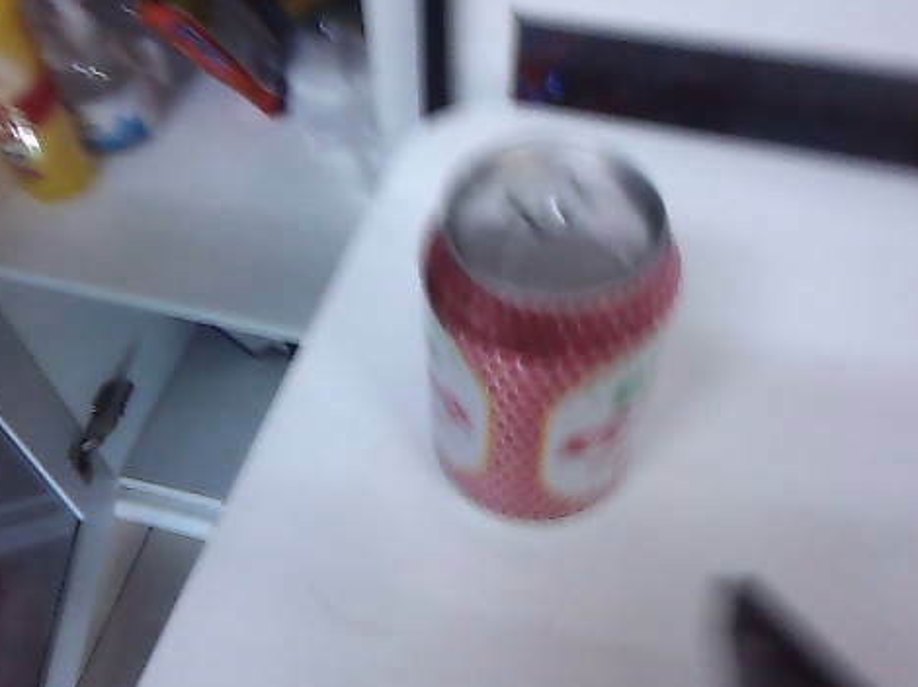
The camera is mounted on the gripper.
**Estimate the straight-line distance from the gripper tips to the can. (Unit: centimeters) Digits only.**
11.2

